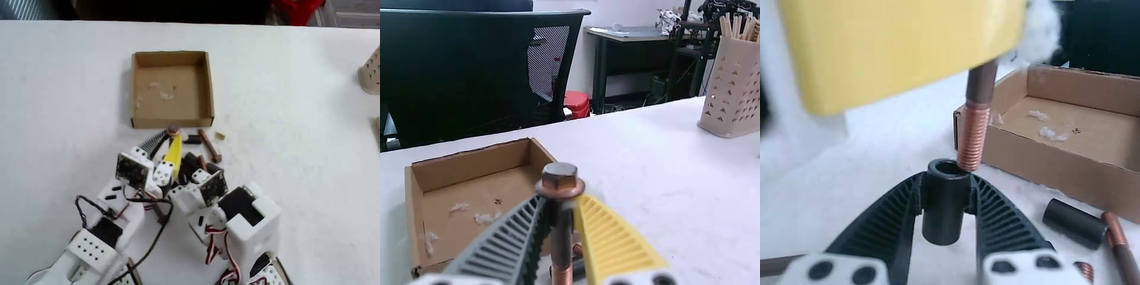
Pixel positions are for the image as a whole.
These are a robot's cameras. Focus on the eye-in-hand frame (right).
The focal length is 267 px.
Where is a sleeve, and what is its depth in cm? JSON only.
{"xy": [945, 215], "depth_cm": 12.6}
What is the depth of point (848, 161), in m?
0.259
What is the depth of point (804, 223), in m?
0.199
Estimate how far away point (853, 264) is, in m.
0.070
